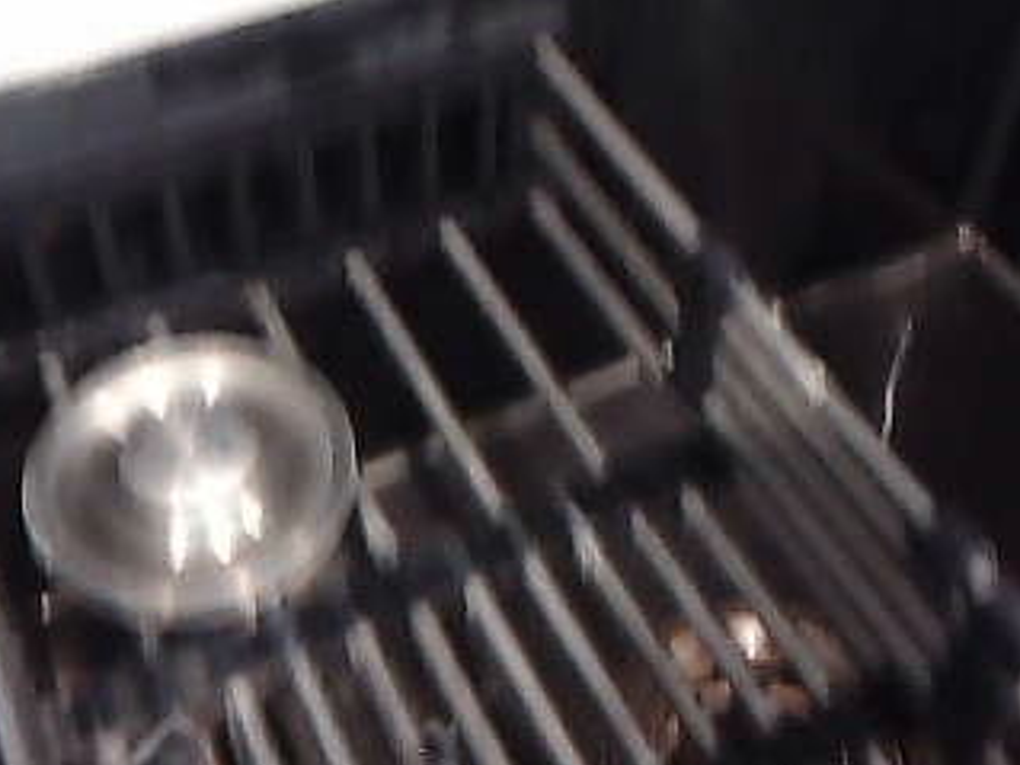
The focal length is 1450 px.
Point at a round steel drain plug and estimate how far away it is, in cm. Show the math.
Position in the image: (187, 472)
Edges: (23, 483), (356, 483)
Size in the image = 356 - 23 = 333 px
Physical size ≈ 8.7 cm
Distance = focal length * physical size / size in the image = 1450 * 8.7 / 333 = 37.9 cm
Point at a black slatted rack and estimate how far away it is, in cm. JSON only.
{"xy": [612, 494], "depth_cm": 38.9}
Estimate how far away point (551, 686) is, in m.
0.359
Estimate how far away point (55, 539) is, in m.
0.367
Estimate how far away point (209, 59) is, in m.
0.410
